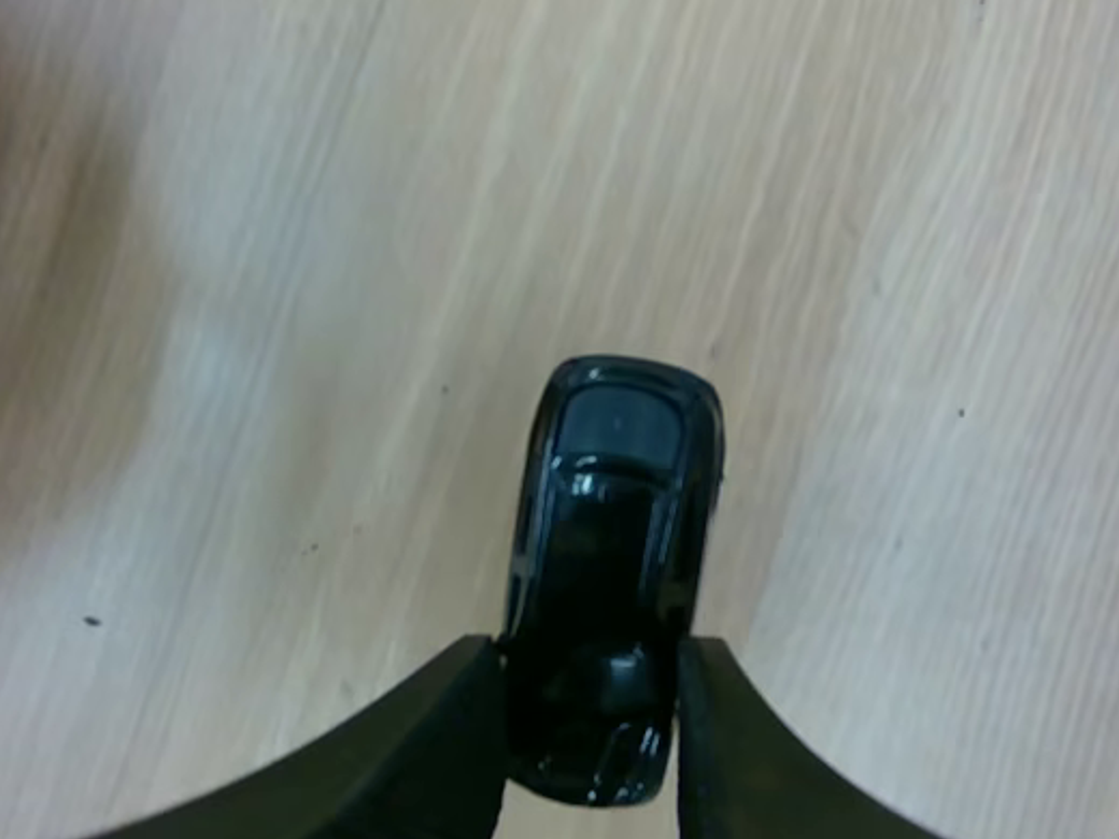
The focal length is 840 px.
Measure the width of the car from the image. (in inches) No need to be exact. 1 inch
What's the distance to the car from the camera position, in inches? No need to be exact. 5 inches
